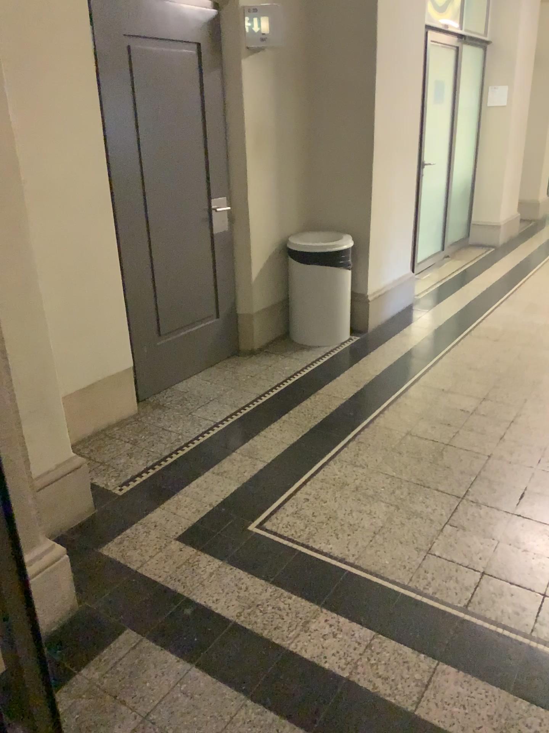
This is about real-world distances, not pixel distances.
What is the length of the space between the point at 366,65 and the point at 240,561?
3.27 metres

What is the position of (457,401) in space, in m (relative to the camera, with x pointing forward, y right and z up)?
(3.38, 1.03, -0.24)

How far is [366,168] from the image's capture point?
4156 millimetres

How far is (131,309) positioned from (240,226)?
1051 mm

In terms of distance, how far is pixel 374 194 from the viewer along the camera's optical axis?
4238 millimetres

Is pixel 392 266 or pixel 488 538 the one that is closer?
pixel 488 538

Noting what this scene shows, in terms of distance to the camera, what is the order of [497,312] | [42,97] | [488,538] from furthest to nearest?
[497,312] → [42,97] → [488,538]

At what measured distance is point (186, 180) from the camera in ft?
11.4

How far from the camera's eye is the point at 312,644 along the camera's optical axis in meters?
1.83

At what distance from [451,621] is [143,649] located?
96 cm

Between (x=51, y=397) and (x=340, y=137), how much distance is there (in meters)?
2.87

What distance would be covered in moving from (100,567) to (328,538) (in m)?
0.85

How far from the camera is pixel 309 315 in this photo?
4.25 m

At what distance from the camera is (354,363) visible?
3949 millimetres

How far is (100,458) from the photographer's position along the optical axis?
9.55 feet

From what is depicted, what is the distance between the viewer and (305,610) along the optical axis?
1966mm

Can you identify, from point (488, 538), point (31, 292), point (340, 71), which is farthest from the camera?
point (340, 71)

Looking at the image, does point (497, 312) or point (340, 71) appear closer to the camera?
point (340, 71)

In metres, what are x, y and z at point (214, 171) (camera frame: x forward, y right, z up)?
(3.67, -0.36, 1.13)

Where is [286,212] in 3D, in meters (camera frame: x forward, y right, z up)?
(4.28, 0.09, 1.03)

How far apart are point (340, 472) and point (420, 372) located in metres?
1.26

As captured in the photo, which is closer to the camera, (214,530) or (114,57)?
(214,530)

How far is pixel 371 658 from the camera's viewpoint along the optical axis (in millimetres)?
1779
